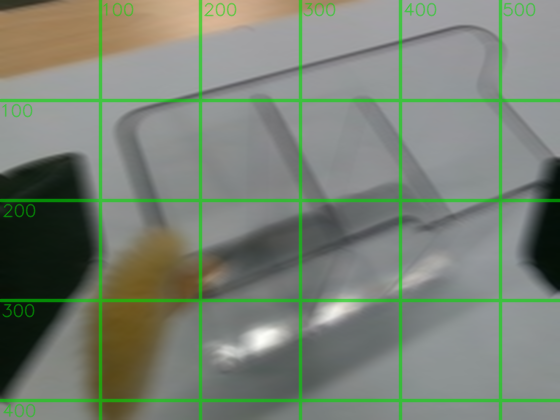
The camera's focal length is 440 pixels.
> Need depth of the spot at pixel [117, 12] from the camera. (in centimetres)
33.4 centimeters
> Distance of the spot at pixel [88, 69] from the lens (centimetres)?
27.6 centimeters
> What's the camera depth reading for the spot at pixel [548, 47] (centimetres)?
30.9 centimeters
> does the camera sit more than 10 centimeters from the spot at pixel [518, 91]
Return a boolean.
true
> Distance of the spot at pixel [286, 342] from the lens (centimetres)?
18.9 centimeters
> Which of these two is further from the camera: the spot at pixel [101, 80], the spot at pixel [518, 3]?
the spot at pixel [518, 3]
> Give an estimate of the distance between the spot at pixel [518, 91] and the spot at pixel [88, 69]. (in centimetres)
27.7 centimeters
